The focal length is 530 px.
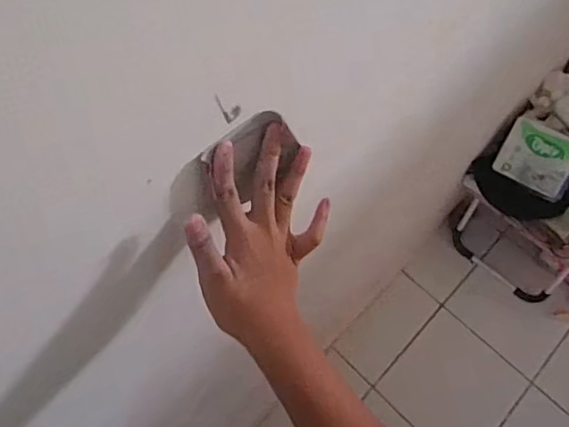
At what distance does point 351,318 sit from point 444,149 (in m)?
0.619

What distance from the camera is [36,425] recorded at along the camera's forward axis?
0.944 meters

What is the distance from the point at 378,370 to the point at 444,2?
1159mm

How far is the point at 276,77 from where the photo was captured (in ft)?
5.214

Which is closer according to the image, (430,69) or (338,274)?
(430,69)

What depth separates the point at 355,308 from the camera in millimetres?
1724

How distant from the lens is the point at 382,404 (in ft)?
4.976

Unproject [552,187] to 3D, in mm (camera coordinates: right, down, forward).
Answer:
(674, -66, 1260)

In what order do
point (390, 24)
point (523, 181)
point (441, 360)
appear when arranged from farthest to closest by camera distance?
point (441, 360) → point (390, 24) → point (523, 181)

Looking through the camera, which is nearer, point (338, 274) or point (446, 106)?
point (446, 106)

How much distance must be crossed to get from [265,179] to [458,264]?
1302 mm

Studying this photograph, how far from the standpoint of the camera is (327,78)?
159.1cm

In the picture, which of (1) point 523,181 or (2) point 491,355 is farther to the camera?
(2) point 491,355

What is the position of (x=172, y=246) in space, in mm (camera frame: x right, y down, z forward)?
(-96, 27, 476)

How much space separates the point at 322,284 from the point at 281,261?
4.204 feet

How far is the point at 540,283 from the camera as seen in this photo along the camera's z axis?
1.544m

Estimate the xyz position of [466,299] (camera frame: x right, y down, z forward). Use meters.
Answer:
(0.568, 0.265, 1.607)

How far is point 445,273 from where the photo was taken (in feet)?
5.338

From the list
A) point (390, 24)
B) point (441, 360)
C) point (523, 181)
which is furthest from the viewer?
point (441, 360)

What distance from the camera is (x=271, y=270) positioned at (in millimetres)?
453

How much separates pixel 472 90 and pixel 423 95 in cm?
14.9

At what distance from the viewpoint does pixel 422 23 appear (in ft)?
4.832

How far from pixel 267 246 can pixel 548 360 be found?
1.401m
